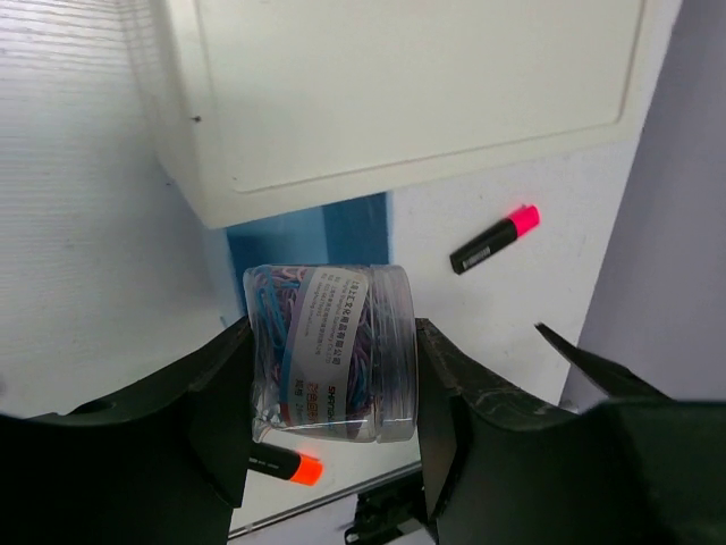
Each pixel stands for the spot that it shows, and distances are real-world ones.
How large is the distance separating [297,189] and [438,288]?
0.31m

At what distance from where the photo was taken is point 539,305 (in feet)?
1.78

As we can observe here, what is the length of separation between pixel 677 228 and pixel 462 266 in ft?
1.01

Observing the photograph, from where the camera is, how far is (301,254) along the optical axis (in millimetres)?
261

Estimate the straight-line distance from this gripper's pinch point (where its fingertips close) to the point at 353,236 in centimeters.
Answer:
8.9

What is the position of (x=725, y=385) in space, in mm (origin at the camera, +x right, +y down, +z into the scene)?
(436, 127, 517)

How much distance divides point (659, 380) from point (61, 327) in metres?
0.67

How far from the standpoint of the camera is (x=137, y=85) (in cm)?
26.1

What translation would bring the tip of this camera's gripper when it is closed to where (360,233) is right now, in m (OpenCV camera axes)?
(0.008, -0.038, 0.073)

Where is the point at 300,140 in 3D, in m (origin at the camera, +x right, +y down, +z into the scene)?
(-0.019, -0.048, 0.156)

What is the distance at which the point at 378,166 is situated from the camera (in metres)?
0.18

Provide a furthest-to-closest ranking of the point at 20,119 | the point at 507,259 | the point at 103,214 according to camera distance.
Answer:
the point at 507,259, the point at 103,214, the point at 20,119

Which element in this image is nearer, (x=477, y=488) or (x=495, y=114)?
(x=477, y=488)

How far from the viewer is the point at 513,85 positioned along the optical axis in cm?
19.4

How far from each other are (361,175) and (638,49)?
167mm

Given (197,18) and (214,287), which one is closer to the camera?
(197,18)

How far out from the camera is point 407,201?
15.25 inches

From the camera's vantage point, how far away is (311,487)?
0.296 ft

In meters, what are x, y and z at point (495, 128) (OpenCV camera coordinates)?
(0.063, -0.066, 0.198)

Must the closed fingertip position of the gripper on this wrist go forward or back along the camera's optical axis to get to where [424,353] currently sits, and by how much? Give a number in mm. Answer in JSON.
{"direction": "back", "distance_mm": 32}

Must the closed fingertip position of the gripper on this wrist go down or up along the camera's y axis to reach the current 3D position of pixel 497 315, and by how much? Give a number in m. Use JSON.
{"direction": "down", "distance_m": 0.027}

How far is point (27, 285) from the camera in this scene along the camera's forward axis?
0.27 meters

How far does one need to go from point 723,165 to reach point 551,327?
10.16 inches

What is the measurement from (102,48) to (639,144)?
0.59 m

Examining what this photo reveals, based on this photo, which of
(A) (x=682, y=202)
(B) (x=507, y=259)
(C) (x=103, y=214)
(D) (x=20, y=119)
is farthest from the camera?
(A) (x=682, y=202)

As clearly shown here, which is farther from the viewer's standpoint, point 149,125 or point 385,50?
point 149,125

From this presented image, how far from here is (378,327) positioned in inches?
5.09
